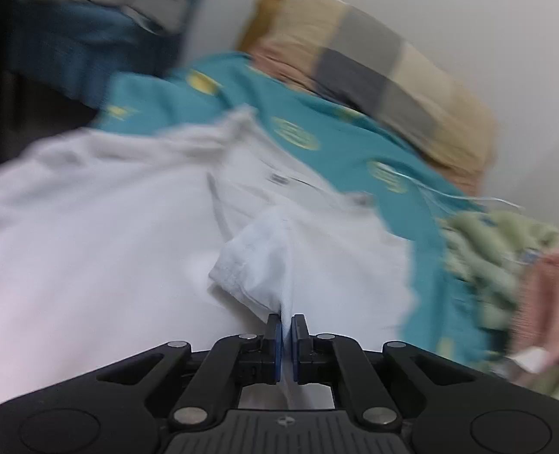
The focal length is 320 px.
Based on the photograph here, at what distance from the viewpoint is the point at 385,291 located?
0.273 metres

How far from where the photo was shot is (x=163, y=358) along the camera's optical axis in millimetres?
83

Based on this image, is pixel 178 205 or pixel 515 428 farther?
pixel 178 205

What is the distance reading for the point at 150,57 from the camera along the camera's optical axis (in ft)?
2.306

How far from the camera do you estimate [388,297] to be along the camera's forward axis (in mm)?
271

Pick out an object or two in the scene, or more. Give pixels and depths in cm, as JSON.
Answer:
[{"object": "white t-shirt", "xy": [110, 224], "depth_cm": 21.7}]

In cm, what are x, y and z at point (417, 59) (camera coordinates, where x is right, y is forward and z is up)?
(33.8, 67.3, 41.9)

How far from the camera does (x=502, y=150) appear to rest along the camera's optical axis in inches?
36.52

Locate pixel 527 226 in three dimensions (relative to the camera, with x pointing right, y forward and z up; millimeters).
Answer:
(479, 492, 9)

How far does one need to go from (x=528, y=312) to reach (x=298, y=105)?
50.4cm

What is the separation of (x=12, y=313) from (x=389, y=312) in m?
0.285

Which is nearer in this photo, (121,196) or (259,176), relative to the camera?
(121,196)

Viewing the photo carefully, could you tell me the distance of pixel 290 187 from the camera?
35.4cm

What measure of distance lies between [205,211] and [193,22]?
92.1 cm

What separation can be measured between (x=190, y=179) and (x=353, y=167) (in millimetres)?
283

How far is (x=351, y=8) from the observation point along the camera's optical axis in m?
0.660

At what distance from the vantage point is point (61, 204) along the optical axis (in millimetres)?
206

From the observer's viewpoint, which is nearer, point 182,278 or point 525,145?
point 182,278
